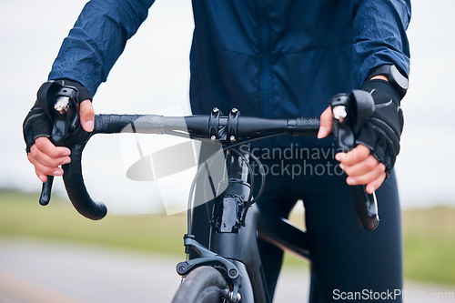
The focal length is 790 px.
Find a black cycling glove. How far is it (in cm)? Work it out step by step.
Position in the image: (382, 123)
Edges: (381, 80), (388, 174)
Size in pixels = √((388 − 381)² + (174 − 80)²) = 94 px
Actual size ≈ 13.8 cm
Distance = focal length × actual size / size in pixels = 790 × 13.8 / 94 = 116.0 cm
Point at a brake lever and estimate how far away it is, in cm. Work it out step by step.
Position in the image: (347, 142)
Edges: (347, 95), (367, 229)
Size in pixels = √((367 − 347)² + (229 − 95)²) = 135 px
Actual size ≈ 19.7 cm
Distance = focal length × actual size / size in pixels = 790 × 19.7 / 135 = 115.3 cm
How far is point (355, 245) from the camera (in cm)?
159.3
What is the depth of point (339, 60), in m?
1.525
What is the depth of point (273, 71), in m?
1.529
